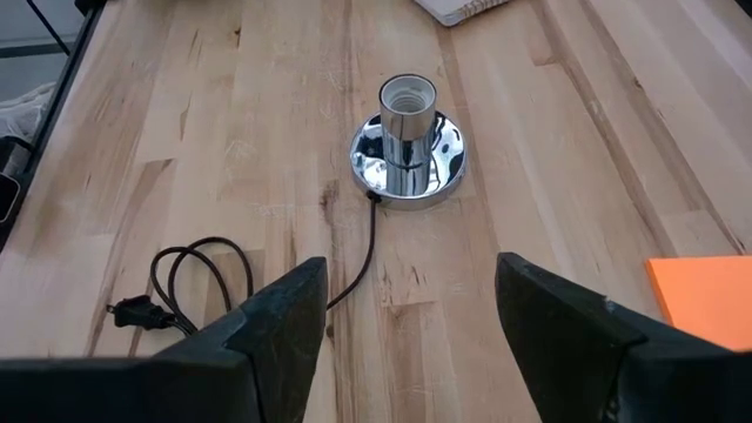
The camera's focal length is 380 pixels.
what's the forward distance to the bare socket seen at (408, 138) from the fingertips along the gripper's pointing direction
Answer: around 0.19 m
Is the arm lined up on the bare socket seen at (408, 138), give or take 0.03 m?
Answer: yes
